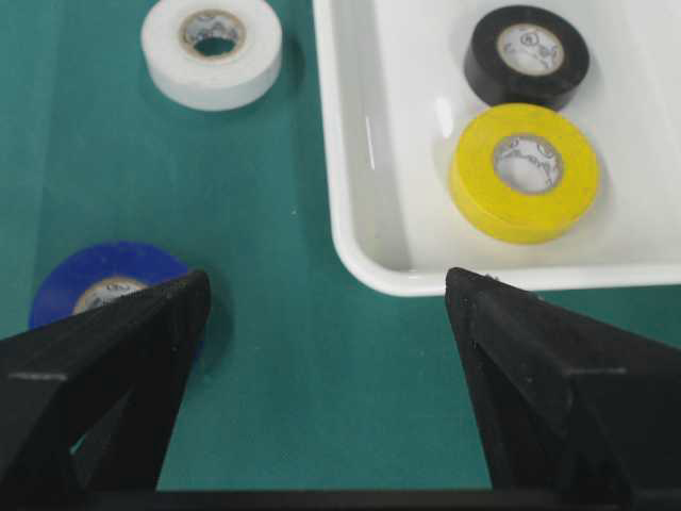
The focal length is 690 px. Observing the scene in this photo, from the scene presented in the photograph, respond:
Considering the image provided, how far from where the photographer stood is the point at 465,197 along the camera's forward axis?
0.349m

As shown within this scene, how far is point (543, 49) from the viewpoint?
399mm

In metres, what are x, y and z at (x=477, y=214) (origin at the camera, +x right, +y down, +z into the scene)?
(0.071, -0.025, 0.348)

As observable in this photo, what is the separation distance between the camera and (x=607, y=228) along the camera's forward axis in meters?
0.363

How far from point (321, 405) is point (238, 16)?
8.71 inches

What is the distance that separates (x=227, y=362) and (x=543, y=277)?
5.80 inches

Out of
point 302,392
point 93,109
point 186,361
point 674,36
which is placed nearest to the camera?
point 186,361

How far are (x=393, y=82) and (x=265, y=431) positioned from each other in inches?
8.25

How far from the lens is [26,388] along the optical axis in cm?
8.7

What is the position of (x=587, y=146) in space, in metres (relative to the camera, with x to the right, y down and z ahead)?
(0.131, -0.062, 0.360)

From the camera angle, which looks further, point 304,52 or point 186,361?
point 304,52

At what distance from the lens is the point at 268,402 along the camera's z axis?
0.310 metres

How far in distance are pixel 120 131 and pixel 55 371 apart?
300 mm

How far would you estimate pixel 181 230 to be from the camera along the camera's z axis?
13.60 inches

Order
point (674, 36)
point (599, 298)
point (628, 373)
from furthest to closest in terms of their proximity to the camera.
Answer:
point (674, 36), point (599, 298), point (628, 373)

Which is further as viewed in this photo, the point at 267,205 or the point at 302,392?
the point at 267,205

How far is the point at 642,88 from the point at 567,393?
37.2 centimetres

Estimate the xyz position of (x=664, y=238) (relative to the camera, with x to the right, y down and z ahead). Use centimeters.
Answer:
(17.3, -1.4, 36.3)

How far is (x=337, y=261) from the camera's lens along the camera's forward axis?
34.4 centimetres

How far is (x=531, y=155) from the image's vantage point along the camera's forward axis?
0.368m

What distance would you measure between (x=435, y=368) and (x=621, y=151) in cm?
17.1

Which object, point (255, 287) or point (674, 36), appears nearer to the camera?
point (255, 287)

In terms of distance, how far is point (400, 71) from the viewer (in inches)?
15.70
